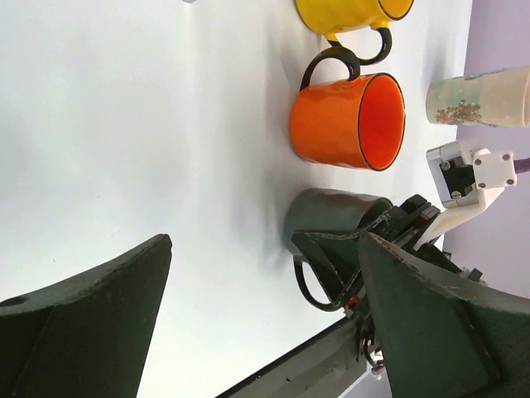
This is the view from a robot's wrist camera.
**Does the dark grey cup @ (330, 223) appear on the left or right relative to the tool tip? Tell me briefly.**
Right, judging by the image.

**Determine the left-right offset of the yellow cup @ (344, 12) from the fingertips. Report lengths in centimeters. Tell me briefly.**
7.3 centimetres right to line up with the yellow cup @ (344, 12).

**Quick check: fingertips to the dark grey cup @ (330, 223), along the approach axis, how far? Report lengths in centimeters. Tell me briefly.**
Roughly 9.6 centimetres ahead of the tips.

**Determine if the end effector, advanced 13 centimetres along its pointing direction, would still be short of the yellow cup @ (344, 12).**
yes

